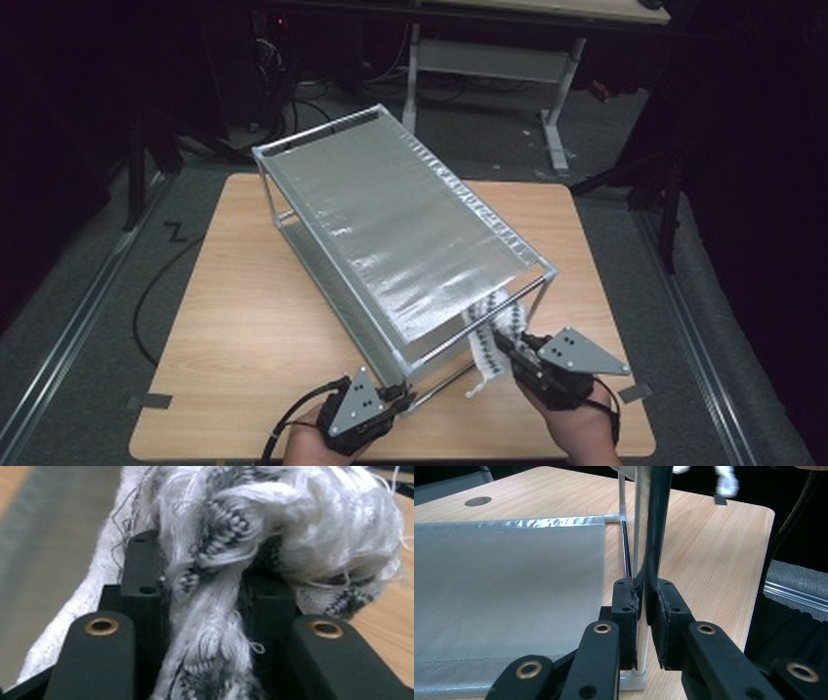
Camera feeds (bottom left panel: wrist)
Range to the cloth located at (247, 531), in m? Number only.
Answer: 0.081
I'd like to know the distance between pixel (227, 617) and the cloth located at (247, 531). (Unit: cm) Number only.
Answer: 1.8
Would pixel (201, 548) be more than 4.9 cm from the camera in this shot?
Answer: yes
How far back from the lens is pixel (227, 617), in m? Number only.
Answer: 0.085
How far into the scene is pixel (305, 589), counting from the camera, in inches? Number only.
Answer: 3.8
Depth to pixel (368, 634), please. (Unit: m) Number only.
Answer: 0.331
